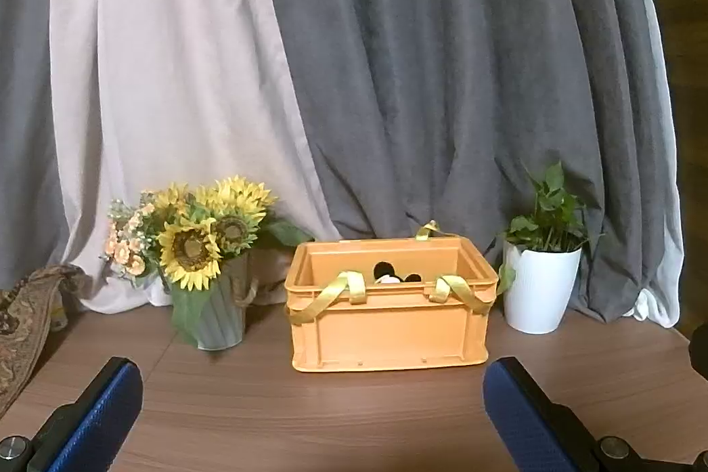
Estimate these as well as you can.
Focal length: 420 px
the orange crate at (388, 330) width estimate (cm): 28.4
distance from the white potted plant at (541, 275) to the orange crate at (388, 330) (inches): 10.2
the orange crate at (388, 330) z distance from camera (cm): 56.1
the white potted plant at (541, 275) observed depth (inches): 22.8
